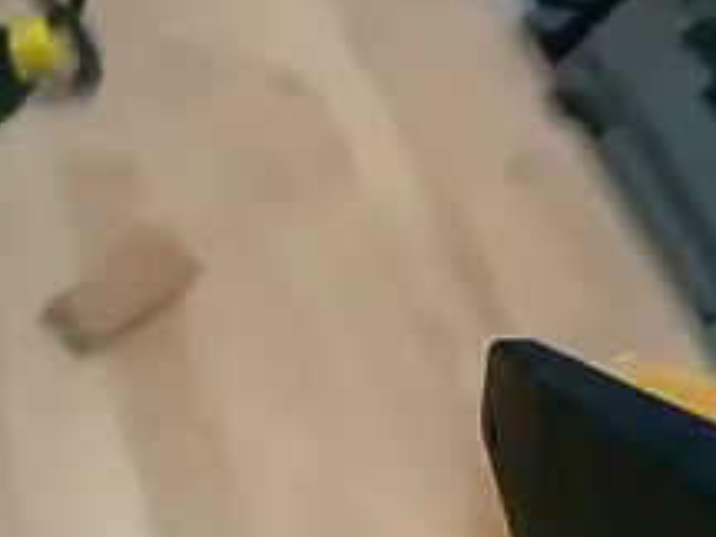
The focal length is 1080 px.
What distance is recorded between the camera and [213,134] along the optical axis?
0.559 m

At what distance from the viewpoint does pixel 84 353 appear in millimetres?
431

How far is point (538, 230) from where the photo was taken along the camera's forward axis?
684 mm

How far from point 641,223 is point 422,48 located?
0.615 ft

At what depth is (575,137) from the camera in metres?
0.780

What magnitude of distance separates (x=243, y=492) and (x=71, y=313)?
3.97 inches

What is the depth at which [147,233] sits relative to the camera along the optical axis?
490 millimetres

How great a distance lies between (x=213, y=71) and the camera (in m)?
0.589

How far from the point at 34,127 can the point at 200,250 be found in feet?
0.319

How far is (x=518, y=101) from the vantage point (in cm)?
76.3

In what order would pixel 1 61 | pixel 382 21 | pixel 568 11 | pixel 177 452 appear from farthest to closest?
pixel 568 11, pixel 382 21, pixel 177 452, pixel 1 61

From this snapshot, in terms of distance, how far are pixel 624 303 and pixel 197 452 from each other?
342 mm

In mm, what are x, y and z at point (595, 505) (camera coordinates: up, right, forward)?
(-19, 18, 92)

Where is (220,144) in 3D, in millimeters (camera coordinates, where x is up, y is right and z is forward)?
(65, -73, 557)

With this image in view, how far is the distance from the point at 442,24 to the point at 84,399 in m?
0.448

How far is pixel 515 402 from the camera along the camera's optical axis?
105mm

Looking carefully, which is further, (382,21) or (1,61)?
(382,21)

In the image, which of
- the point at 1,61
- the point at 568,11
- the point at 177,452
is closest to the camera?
the point at 1,61

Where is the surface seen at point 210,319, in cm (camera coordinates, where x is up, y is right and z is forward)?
(-2.3, -6.8, 48.3)

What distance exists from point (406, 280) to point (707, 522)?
502 mm

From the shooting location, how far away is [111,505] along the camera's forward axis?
1.313ft
